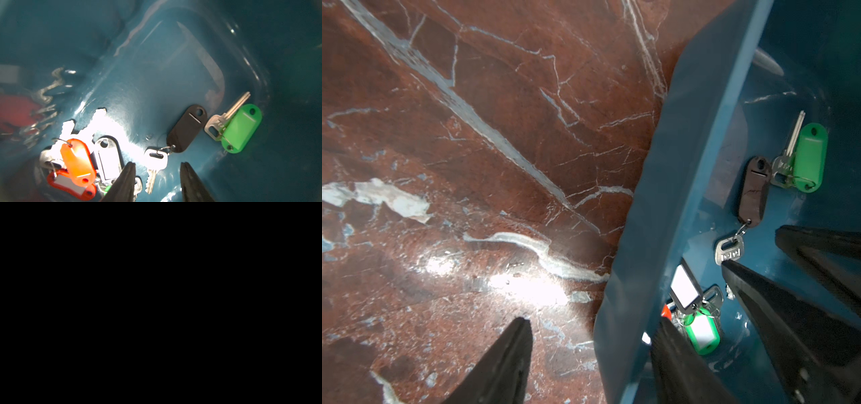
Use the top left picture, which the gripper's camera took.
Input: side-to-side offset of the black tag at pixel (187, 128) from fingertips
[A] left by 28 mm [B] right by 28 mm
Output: B
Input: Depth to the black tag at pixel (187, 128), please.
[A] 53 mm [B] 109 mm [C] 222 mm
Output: B
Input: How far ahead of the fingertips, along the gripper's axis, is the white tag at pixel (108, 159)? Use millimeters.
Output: 12 mm.
